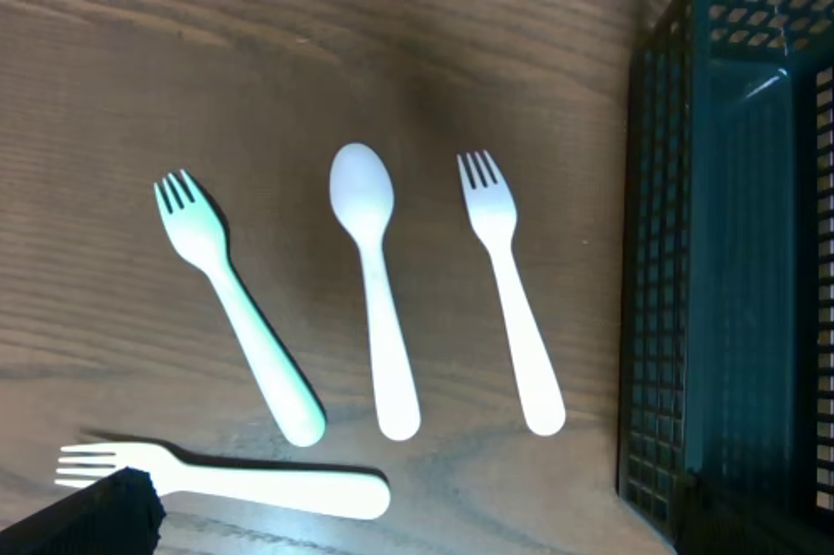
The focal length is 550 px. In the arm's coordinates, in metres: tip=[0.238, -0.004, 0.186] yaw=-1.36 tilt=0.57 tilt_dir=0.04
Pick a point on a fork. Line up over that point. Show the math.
Fork: at (489, 200)
Where the gripper would land: (364, 409)
Error right in the image ≈ 0.064 m
Error up in the image ≈ 0.113 m
Image right, in the arm's axes = (cos(yaw), sin(yaw)) = (cos(-1.36), sin(-1.36)) = (0.209, -0.978)
Image up, in the arm's axes = (-sin(yaw), cos(yaw)) = (0.978, 0.209)
Move = error right × image right + error up × image up = 0.064 × (0.209, -0.978) + 0.113 × (0.978, 0.209) = (0.124, -0.039) m
Goal = tip + move = (0.238, -0.004) + (0.124, -0.039) = (0.362, -0.043) m
Length of the move = √(0.124² + (-0.039)²) = 0.130 m
Lined up already (within 0.02 m)? 0.130 ≥ 0.02, so no
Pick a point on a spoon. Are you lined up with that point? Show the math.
Spoon: at (361, 186)
Where the gripper would land: (364, 409)
Error right in the image ≈ -0.006 m
Error up in the image ≈ 0.117 m
Image right, in the arm's axes = (cos(yaw), sin(yaw)) = (cos(-1.36), sin(-1.36)) = (0.209, -0.978)
Image up, in the arm's axes = (-sin(yaw), cos(yaw)) = (0.978, 0.209)
Move = error right × image right + error up × image up = -0.006 × (0.209, -0.978) + 0.117 × (0.978, 0.209) = (0.113, 0.030) m
Goal = tip + move = (0.238, -0.004) + (0.113, 0.030) = (0.351, 0.026) m
Length of the move = √(0.113² + 0.030²) = 0.117 m
Lined up (within 0.02 m)? 0.117 ≥ 0.02, so no
